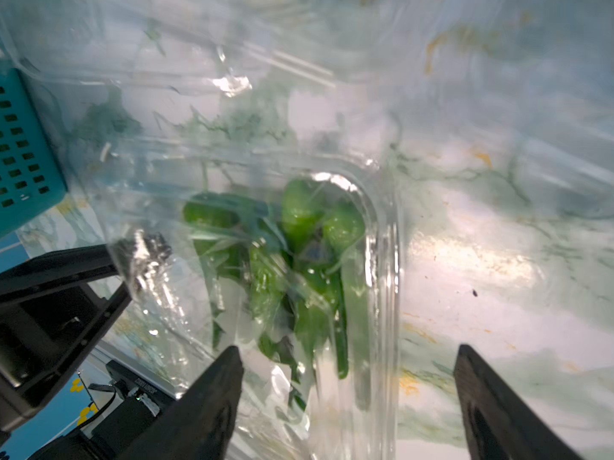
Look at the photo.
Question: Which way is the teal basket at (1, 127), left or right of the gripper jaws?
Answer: left

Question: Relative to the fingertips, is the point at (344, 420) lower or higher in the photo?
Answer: lower

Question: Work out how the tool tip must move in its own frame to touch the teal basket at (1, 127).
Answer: 28.2 cm left; 3.2 cm up; 17.3 cm forward

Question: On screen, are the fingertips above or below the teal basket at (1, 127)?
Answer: below

